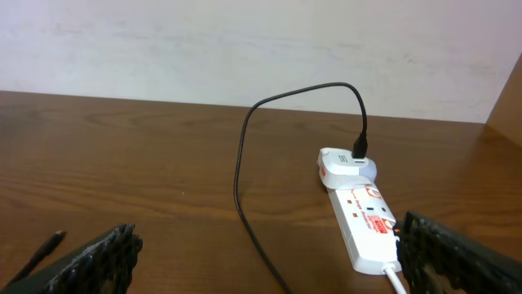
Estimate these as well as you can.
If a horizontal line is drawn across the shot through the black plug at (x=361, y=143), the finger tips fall below it.
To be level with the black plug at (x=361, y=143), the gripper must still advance 236 mm.
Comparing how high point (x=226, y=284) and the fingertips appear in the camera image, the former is lower.
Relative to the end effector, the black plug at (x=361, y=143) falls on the right.
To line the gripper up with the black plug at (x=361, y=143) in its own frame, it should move 129 mm to the right and 65 mm down.
